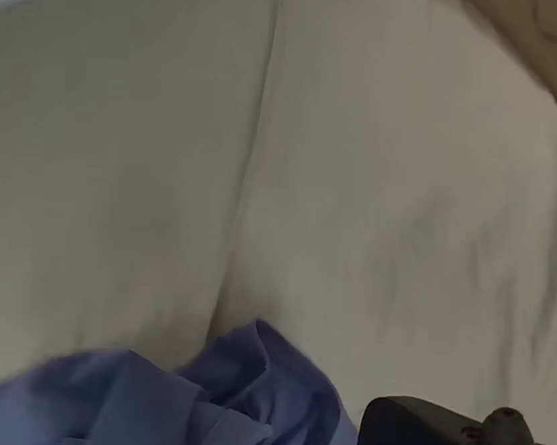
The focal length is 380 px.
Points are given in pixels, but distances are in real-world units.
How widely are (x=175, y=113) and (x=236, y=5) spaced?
0.24 metres

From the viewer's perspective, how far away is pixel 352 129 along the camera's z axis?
31.8 centimetres

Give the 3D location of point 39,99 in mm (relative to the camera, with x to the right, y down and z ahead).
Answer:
(-254, -141, 345)

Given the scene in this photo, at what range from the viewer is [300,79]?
35.7 cm

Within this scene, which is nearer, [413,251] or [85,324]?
[85,324]

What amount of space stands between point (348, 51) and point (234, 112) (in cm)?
16.1

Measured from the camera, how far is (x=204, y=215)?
0.26 m

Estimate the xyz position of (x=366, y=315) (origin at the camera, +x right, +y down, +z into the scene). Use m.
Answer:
(0.056, 0.055, 0.229)

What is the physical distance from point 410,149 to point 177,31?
303mm

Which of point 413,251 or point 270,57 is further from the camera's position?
point 270,57

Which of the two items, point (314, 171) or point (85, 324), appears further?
point (314, 171)

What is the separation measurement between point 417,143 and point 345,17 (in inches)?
8.81

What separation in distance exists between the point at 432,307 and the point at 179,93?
11.05 inches

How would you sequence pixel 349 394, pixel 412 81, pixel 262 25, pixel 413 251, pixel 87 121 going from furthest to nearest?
pixel 262 25, pixel 412 81, pixel 87 121, pixel 413 251, pixel 349 394

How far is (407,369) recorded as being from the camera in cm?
21.2

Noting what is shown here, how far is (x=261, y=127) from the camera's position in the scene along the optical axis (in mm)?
315

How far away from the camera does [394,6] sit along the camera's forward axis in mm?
469

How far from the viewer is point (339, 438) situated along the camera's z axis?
0.18 meters

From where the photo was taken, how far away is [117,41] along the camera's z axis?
16.15 inches

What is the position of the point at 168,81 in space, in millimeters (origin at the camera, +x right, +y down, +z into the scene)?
(-103, -143, 353)

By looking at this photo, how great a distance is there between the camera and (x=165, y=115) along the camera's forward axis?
1.057 feet

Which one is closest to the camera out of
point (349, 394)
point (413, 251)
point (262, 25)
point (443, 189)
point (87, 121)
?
point (349, 394)

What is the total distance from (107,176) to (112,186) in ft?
0.04
